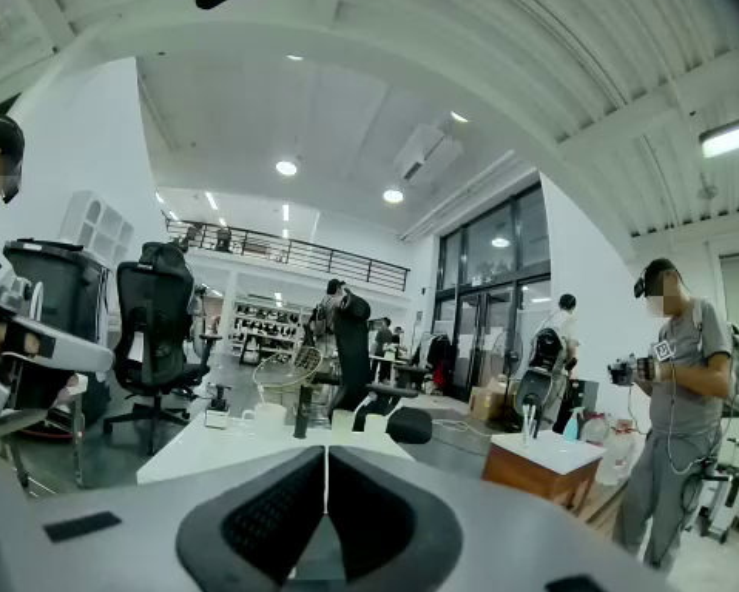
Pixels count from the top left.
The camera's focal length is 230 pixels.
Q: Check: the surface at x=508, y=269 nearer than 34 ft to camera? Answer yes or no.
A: yes
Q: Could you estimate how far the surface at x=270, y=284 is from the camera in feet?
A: 19.0 ft
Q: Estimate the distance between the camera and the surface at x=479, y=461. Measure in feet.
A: 5.7 ft
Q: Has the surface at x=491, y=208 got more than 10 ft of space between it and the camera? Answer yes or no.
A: yes
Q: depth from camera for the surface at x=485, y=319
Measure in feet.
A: 15.6 ft
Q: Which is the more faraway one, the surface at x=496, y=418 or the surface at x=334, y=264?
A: the surface at x=334, y=264
